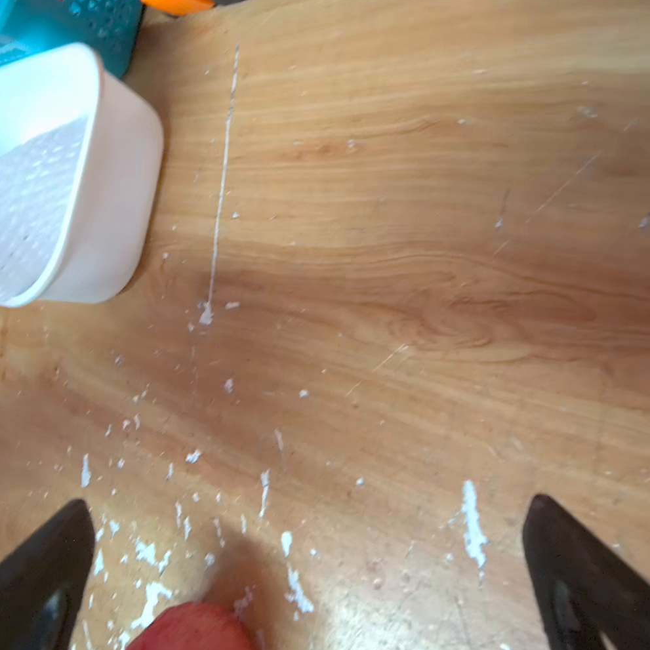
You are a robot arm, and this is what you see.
For the fingers to point straight at the apple near (185, 639), how much horizontal and vertical travel is needed? No need to be exact.
=> Left by 6 cm, down by 14 cm
Moving forward 10 cm along where it's aimed, does the hand stay short of the apple near (185, 639)?
=> No
